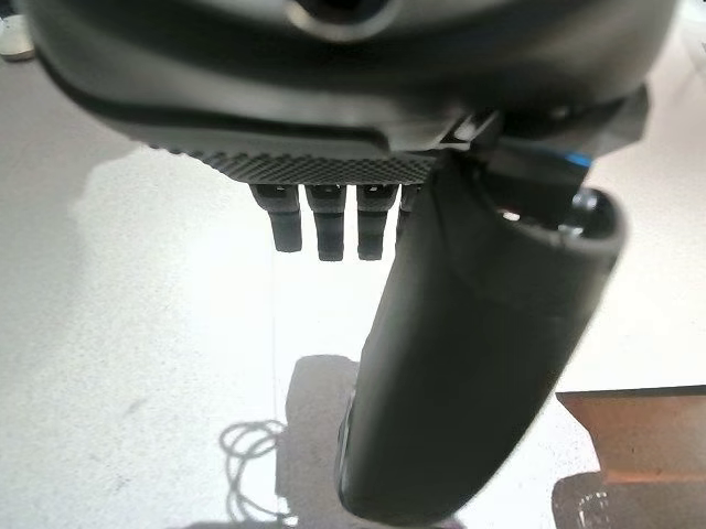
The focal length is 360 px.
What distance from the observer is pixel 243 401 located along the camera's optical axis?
0.493 m

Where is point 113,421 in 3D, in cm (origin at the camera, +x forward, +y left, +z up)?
(47.6, 33.3, -21.6)

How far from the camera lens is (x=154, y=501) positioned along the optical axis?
17.07 inches

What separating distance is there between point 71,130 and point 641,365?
1.151 meters

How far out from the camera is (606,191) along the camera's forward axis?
70.8 centimetres

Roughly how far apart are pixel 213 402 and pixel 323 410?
153 millimetres

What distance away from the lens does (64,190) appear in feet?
2.184

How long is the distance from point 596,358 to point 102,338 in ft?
2.435

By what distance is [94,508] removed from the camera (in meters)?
0.432

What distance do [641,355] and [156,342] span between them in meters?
0.734

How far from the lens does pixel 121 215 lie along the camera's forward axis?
64.0 cm

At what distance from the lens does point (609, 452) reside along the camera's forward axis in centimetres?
47.1

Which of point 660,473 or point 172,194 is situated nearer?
point 660,473

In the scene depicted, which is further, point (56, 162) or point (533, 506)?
point (56, 162)

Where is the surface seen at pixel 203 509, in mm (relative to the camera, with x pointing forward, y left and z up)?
(430, 191, -303)

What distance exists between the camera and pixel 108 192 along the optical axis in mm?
667

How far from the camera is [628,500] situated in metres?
0.438

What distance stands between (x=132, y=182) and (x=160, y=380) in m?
0.400

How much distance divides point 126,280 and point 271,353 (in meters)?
0.273

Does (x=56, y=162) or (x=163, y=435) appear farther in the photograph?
(x=56, y=162)

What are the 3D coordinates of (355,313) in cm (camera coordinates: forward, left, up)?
(56.8, 0.9, -8.5)
